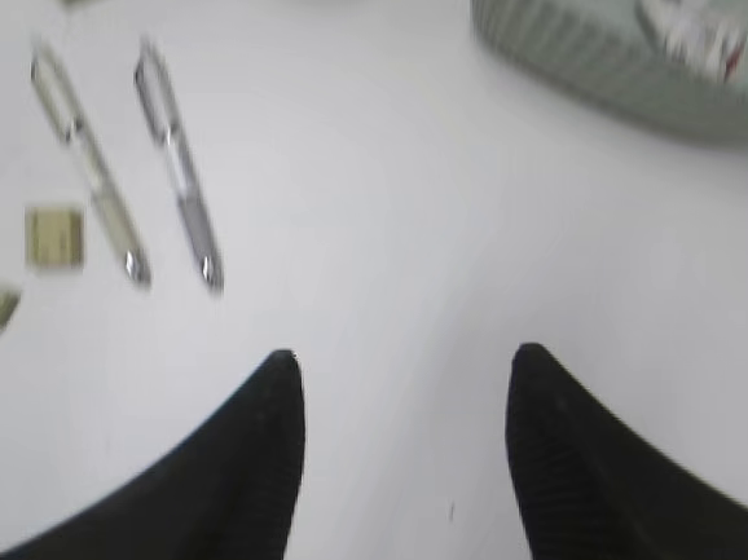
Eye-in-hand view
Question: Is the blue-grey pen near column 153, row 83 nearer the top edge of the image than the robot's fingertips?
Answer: yes

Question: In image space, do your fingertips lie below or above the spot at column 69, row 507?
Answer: above

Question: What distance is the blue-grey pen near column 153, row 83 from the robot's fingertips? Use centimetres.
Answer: 27.0 centimeters

